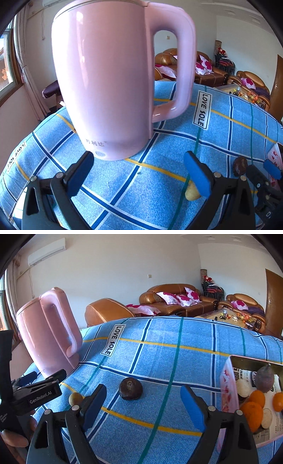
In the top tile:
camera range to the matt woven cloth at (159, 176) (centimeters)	13.4
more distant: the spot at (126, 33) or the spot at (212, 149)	spot at (212, 149)
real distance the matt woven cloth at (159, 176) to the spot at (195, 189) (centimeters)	5.4
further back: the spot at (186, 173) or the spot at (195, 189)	spot at (186, 173)
